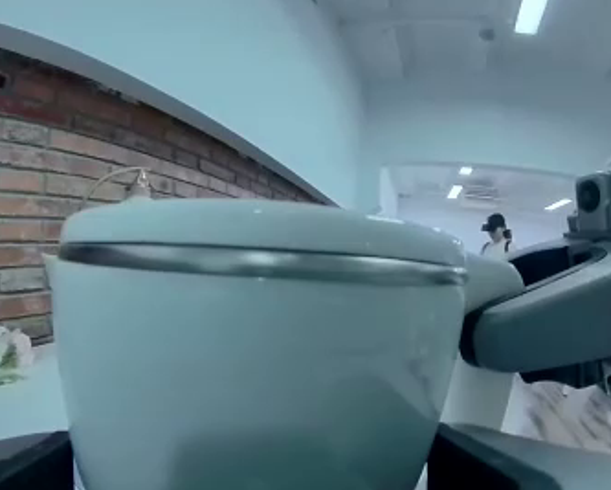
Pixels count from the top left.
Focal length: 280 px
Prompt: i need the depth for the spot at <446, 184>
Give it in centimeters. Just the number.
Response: 545.9

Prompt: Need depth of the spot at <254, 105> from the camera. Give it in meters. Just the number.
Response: 1.059

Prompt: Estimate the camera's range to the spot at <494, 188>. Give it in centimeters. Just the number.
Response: 522.8

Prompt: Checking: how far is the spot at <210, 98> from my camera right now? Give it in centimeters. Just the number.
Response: 82.6

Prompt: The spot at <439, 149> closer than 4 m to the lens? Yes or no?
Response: yes

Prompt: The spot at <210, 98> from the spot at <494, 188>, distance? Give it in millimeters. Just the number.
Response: 6017

